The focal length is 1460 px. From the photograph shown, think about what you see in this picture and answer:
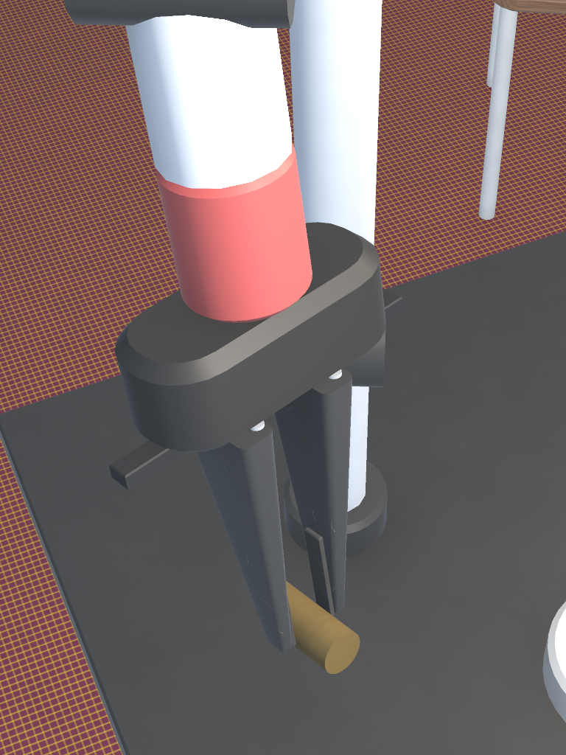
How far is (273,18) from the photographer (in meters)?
0.383

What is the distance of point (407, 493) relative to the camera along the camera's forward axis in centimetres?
102.9

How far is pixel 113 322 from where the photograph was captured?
2423 mm

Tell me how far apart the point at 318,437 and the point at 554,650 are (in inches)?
17.97

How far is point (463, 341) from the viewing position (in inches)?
44.31

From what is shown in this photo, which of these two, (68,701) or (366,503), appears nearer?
(366,503)

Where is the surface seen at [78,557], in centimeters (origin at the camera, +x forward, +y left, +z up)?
(99.9, 14.0, -12.3)

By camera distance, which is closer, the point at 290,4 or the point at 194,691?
the point at 290,4

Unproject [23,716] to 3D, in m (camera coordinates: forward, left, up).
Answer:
(1.941, 0.345, -0.450)

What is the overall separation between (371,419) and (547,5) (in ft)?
4.400

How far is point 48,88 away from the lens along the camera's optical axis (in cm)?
285.0

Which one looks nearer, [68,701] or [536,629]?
[536,629]

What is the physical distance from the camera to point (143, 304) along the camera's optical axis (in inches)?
96.40

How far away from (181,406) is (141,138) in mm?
2358

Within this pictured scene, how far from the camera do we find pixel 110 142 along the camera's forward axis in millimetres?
2735

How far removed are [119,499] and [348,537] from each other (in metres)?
0.171

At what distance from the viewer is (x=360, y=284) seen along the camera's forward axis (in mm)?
464

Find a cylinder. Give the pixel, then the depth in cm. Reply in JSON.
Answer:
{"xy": [320, 633], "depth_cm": 54.5}
